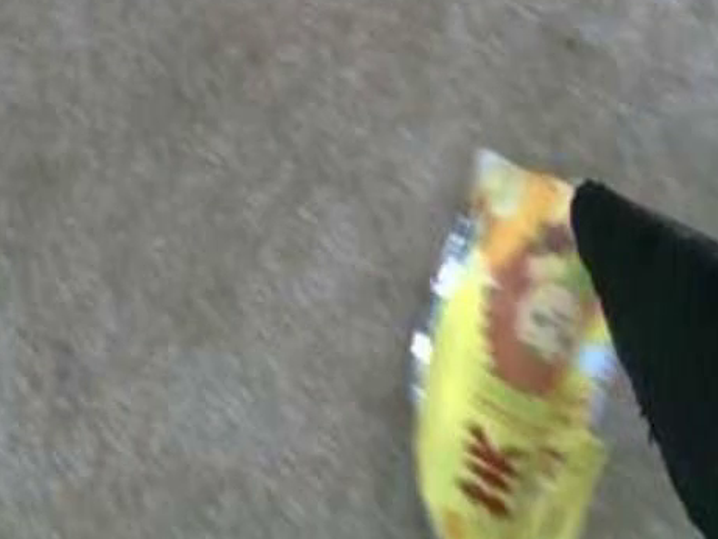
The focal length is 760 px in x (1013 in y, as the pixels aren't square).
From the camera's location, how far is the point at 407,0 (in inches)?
12.32

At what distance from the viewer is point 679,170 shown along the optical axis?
0.881 ft

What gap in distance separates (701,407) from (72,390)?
256 millimetres

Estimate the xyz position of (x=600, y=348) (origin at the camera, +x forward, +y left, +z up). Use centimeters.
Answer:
(25.0, -7.1, -1.7)

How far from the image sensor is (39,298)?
31.5 cm

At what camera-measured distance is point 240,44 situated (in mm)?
329

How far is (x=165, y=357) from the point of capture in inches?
11.71

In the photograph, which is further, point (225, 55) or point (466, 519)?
point (225, 55)

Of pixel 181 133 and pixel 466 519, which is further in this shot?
pixel 181 133

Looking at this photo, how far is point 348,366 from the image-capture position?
0.928 ft

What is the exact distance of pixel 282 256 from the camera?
0.978ft

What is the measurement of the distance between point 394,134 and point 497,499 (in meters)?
0.110

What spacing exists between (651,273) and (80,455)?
242 mm

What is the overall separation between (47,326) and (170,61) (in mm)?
105

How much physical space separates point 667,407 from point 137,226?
0.793ft

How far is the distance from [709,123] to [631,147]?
2.3 centimetres

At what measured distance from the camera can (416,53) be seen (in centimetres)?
30.6

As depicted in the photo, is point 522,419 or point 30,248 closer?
point 522,419

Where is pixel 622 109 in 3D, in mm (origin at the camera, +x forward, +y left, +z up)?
(279, -87, 41)

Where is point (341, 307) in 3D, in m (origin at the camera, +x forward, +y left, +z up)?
(0.288, 0.008, -0.010)

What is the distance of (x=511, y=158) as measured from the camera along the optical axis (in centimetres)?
28.5
